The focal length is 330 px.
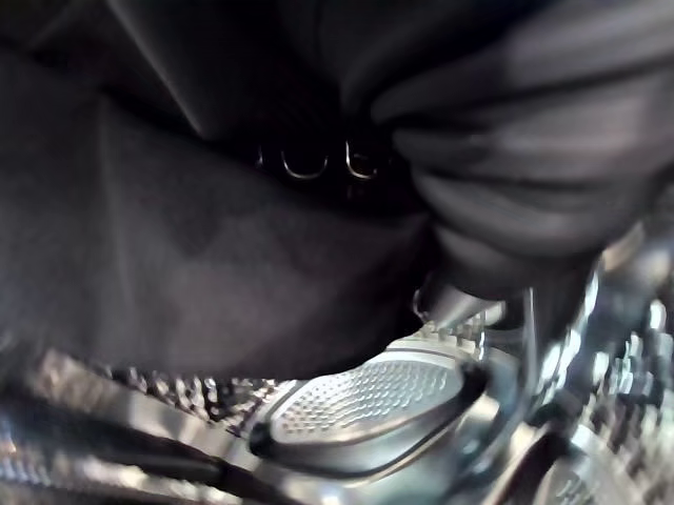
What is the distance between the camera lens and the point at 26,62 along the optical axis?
6.5 cm

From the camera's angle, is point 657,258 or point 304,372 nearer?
point 304,372

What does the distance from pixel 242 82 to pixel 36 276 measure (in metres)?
0.062

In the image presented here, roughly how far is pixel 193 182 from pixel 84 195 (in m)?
0.022

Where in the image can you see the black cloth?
(159, 242)

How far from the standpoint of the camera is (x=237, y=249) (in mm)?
72

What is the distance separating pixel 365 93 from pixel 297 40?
0.015m

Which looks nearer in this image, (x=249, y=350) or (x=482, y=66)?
(x=482, y=66)

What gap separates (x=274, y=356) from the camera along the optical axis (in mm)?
83

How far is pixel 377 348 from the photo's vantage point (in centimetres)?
9.3

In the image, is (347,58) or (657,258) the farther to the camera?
(657,258)

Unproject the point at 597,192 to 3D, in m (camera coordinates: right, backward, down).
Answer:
(0.044, -0.058, -0.014)

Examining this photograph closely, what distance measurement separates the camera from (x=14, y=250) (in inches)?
2.75

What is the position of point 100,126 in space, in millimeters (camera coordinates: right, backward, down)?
(-50, -68, -30)

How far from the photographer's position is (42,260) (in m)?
0.072

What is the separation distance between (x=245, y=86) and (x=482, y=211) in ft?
0.174

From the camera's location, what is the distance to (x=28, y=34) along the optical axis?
0.065 metres

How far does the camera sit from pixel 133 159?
68mm
